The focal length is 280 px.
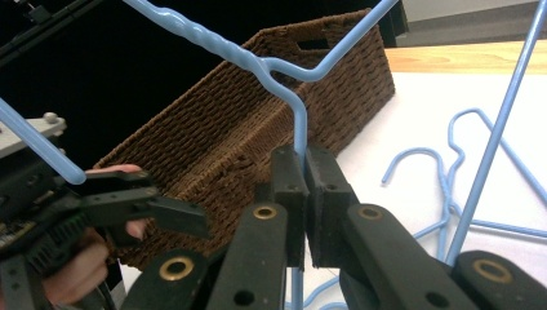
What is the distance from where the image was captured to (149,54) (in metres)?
1.029

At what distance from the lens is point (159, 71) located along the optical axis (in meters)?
1.067

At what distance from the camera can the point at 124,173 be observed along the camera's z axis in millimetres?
206

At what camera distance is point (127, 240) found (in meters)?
0.203

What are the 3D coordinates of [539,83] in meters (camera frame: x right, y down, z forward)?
(0.275, -0.073, 0.288)

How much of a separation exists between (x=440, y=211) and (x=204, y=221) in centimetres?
20.6

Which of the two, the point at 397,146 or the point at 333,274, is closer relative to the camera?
the point at 333,274

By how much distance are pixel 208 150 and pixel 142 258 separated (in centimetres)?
29.9

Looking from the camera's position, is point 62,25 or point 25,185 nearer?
point 25,185

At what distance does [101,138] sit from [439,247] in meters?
1.128

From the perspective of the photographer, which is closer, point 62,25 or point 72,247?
point 72,247

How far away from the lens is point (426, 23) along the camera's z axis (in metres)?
1.596

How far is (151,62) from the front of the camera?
1.041 metres

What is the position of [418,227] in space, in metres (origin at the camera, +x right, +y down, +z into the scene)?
(0.129, 0.065, 0.248)

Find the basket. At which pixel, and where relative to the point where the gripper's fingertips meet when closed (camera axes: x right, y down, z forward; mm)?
(258, 129), offset (-23, -31, 171)

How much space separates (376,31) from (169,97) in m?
0.959

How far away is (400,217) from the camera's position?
0.264 metres

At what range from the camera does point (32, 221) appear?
0.511ft
